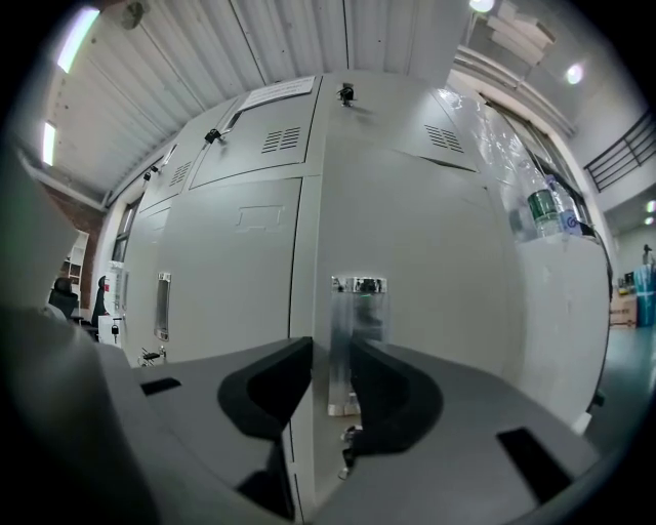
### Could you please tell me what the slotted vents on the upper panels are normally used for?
They are normally used to let air flow through for ventilation.

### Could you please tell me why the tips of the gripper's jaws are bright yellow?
The tips of the gripper's jaws are actually black, not bright yellow.

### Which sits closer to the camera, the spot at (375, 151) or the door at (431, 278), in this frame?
The door at (431, 278)

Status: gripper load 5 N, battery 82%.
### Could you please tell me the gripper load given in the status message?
The gripper load is 5 N.

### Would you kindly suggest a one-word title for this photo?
Cabinets

